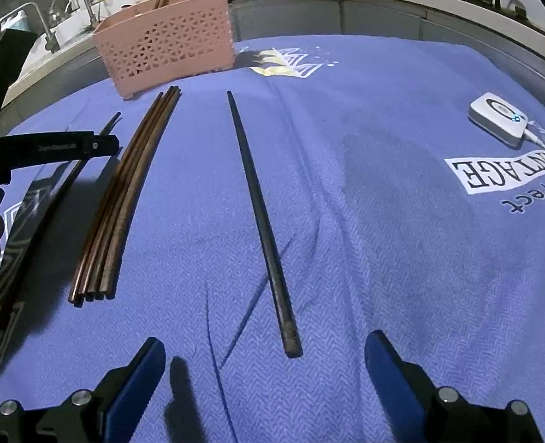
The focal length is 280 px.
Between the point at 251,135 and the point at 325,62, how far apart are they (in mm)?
184

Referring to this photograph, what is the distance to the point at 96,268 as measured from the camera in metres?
0.143

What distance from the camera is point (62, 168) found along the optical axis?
0.758ft

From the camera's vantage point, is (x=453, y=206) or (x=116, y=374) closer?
(x=116, y=374)

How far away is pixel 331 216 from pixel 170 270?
0.091m

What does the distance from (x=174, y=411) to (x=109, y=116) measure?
322 mm

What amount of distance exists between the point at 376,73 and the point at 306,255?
0.255m

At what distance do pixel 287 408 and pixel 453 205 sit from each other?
0.150 metres

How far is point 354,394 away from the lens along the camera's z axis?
0.097m

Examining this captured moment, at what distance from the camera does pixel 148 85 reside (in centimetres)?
30.6

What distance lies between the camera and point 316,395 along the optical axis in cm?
9.8

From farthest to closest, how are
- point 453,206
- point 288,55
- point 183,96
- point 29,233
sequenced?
1. point 288,55
2. point 183,96
3. point 29,233
4. point 453,206

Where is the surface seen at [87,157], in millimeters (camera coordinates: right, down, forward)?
(-135, -53, 175)

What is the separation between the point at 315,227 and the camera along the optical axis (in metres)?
0.150

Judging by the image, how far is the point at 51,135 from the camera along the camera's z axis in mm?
133

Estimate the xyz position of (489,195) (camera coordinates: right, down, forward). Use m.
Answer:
(0.152, -0.025, 0.155)

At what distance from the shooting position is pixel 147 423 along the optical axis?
0.309ft

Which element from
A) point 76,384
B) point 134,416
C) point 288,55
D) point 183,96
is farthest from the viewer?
point 288,55

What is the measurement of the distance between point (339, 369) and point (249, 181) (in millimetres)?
120

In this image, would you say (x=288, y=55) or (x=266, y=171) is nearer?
(x=266, y=171)

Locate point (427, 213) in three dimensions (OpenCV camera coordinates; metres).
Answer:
(0.091, -0.008, 0.150)

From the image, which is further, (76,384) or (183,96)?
(183,96)

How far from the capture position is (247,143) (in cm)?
20.0
